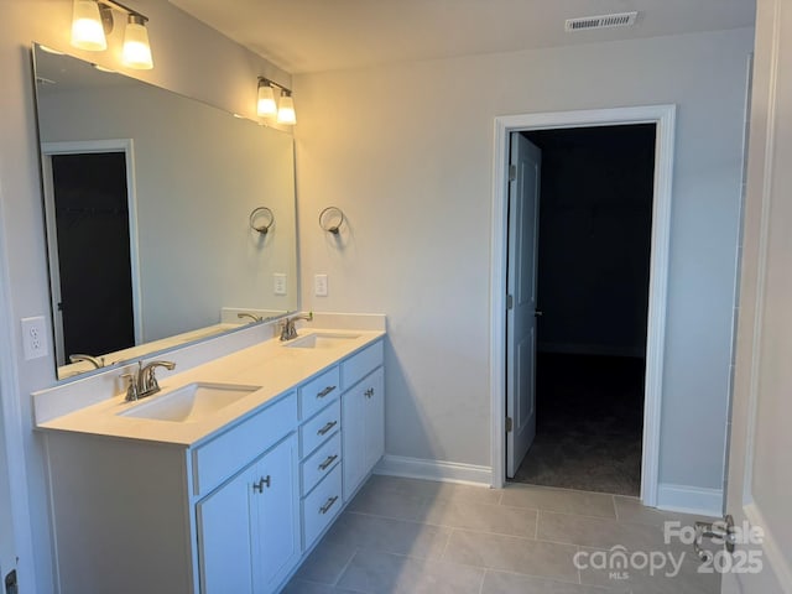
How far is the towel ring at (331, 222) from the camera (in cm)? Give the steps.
Edges: (332, 206), (332, 234)
Actual size ~ 17.5 cm
Size in the image = 234 - 206 = 28 px
Focal length ~ 550 px
Distance from the camera = focal length * actual size / size in the image = 550 * 17.5 / 28 = 343.8 cm
